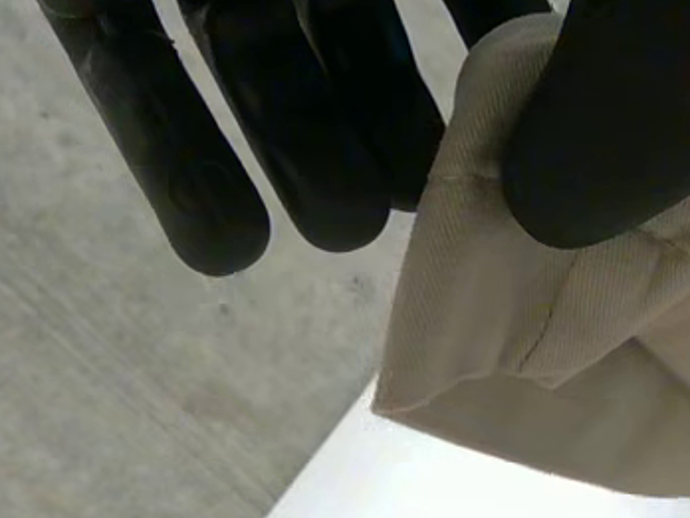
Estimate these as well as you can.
**How far is point (536, 509) from where the picture was taken? A rough figure will do.**
~391 millimeters.

**Distance of point (44, 473) from the lens? A rough figure will do.**
~648 millimeters.

**From where this photo was taken, how far away is point (355, 505)? A rough figure will do.**
~569 millimeters.

